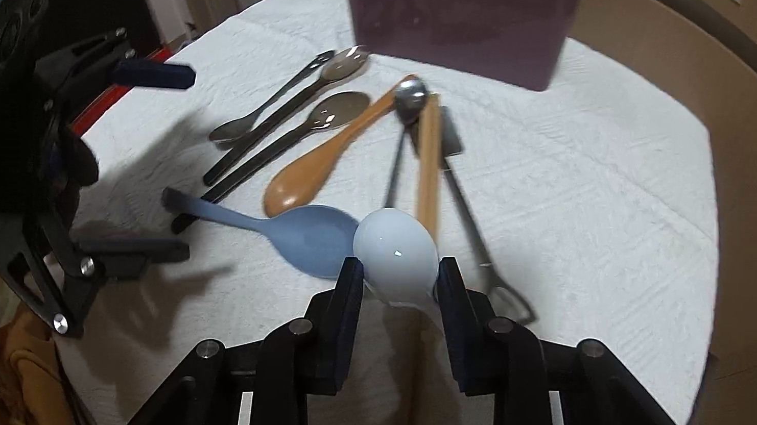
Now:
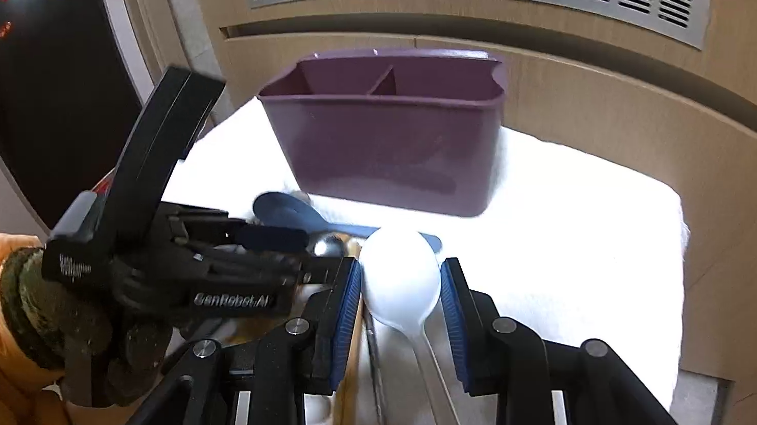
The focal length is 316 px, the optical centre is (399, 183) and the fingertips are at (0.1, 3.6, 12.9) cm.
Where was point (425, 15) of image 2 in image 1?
out of view
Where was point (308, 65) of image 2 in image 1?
out of view
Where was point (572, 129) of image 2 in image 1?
[619, 43]
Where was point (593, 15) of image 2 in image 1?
out of view
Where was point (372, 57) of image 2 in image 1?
out of view
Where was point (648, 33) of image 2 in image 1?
out of view
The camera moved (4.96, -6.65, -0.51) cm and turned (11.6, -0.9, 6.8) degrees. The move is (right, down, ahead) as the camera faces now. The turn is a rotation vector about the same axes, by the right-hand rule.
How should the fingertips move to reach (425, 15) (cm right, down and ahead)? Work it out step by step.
Match in image 1: out of view, so can't triangulate
Estimated depth ≈ 29.3 cm
Right of the camera ≈ 2.7 cm
Down from the camera ≈ -17.5 cm
From the fingertips = (right, down, depth) - fingertips = (2.7, -17.5, 29.3) - (0.1, 3.6, 12.9) = (2.6, -21.1, 16.4) cm
Would the fingertips close on that exact spot? no
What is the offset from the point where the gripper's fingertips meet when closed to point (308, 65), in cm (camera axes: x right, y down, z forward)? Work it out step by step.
Match in image 1: out of view, so can't triangulate
Estimated depth ≈ 26.7 cm
Right of the camera ≈ -8.4 cm
Down from the camera ≈ -10.9 cm
From the fingertips = (right, down, depth) - fingertips = (-8.4, -10.9, 26.7) - (0.1, 3.6, 12.9) = (-8.5, -14.5, 13.8) cm
Would the fingertips close on that exact spot? no
